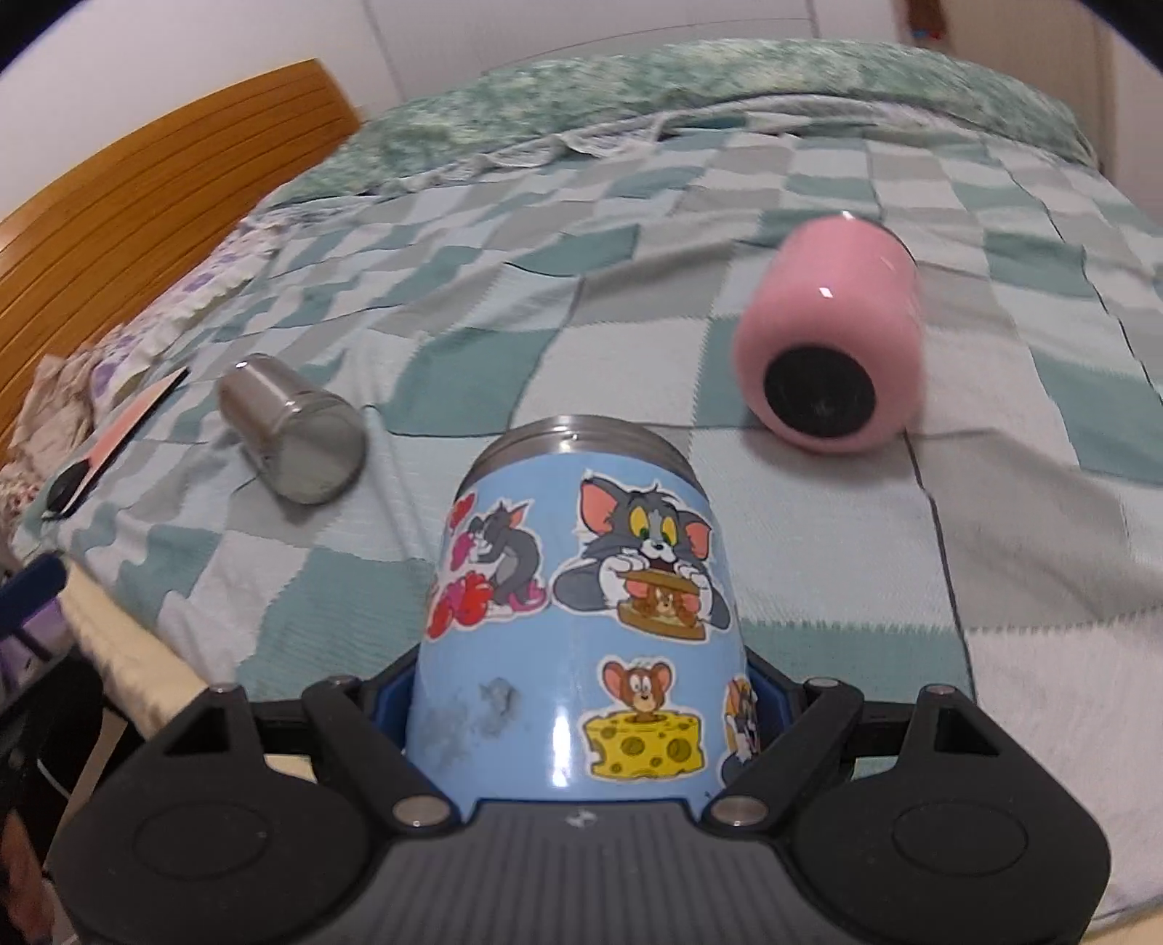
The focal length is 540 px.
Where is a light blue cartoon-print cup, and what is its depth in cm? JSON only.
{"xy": [583, 661], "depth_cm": 8.6}
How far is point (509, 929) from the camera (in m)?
0.042
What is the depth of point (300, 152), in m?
1.348
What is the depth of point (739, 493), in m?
0.222
